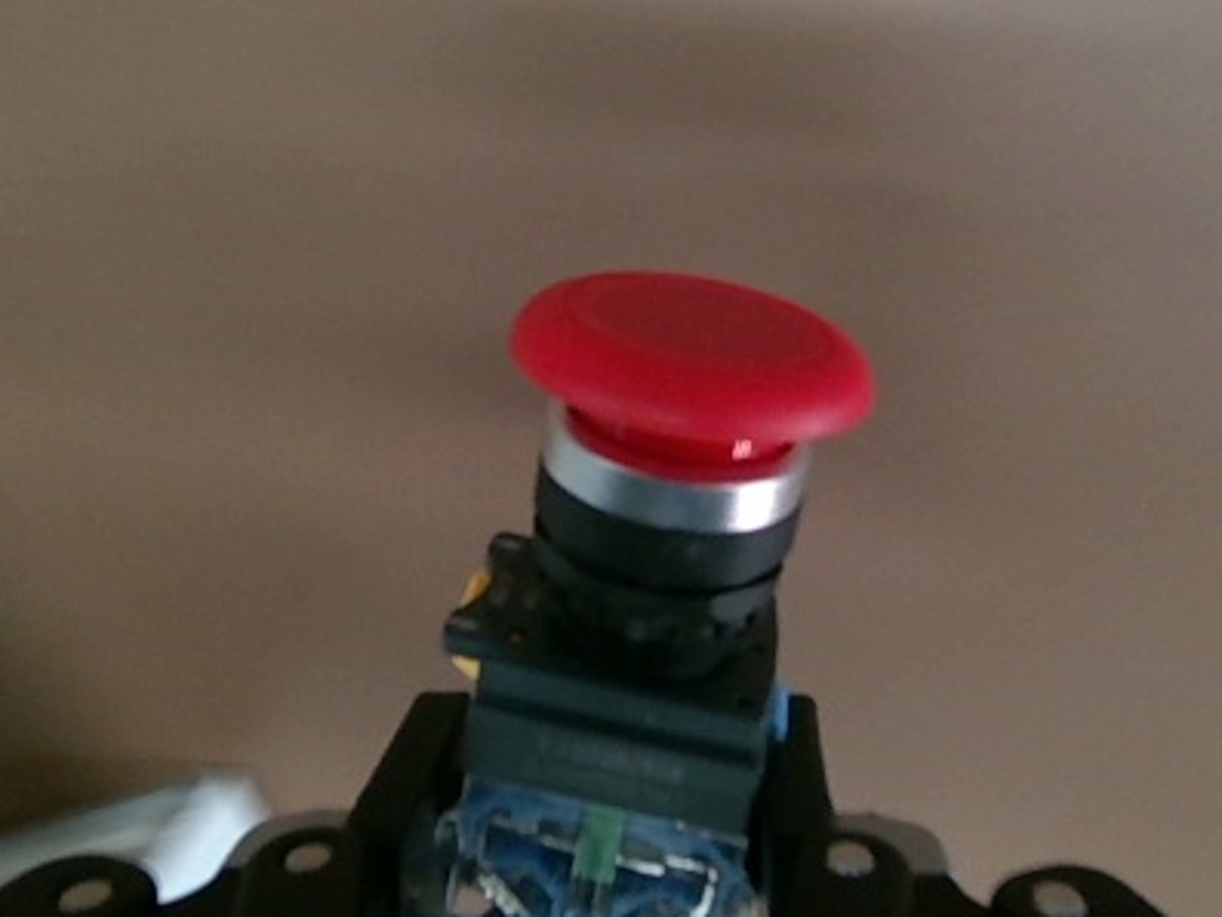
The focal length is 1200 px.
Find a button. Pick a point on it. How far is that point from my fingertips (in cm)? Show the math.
Where the fingertips would meet: pixel (618, 767), depth ≈ 16.4 cm
Button: pixel (684, 401), depth ≈ 12.2 cm
Ahead = object depth - fingertip depth = 12.2 - 16.4 = -4.2 cm
Right of the fingertips ≈ 1.0 cm
Down from the fingertips ≈ -5.3 cm
Total distance = sqrt(ahead^2 + right^2 + down^2) = sqrt((-4.2)^2 + 1.0^2 + (-5.3)^2) = 6.8 cm
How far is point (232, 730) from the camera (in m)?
0.44
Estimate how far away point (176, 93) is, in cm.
36.6
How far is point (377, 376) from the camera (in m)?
0.39
